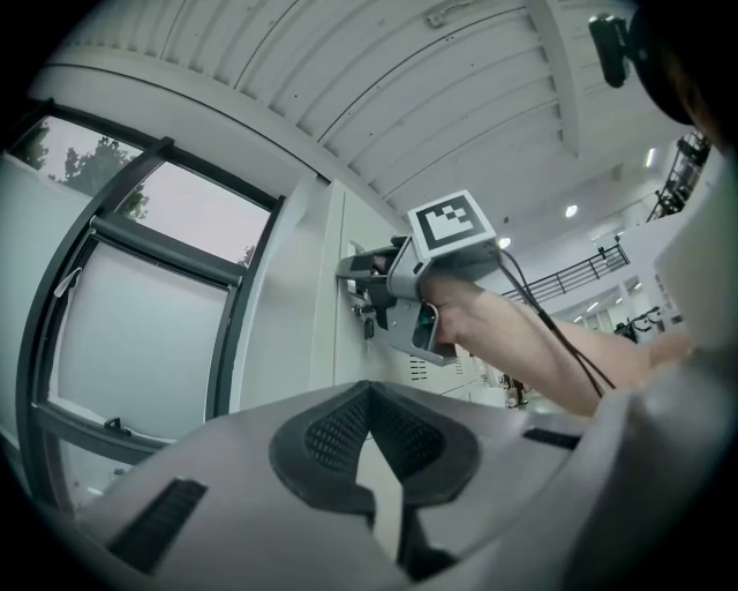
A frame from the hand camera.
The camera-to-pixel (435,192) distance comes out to 1411mm.
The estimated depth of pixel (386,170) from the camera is 1252mm.
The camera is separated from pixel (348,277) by 221mm.
